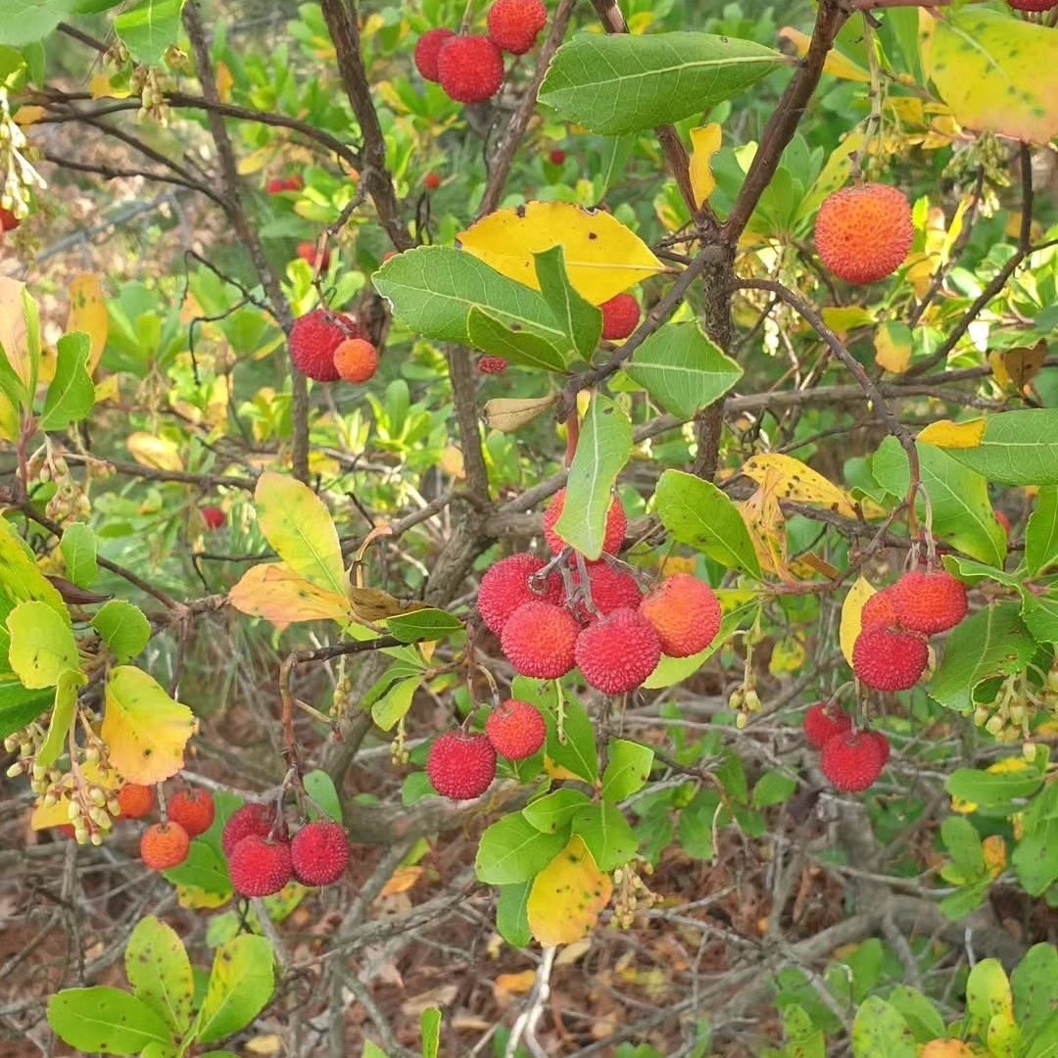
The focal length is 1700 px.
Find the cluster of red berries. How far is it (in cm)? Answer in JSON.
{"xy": [592, 612], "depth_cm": 42.5}
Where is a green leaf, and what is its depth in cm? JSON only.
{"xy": [649, 77], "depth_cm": 39.7}
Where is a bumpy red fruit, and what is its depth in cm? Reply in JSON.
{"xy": [864, 232], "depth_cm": 41.7}
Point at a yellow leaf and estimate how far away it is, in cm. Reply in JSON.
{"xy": [579, 240], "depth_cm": 42.2}
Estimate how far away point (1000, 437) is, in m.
0.423
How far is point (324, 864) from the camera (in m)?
0.536
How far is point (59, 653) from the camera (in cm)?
45.5
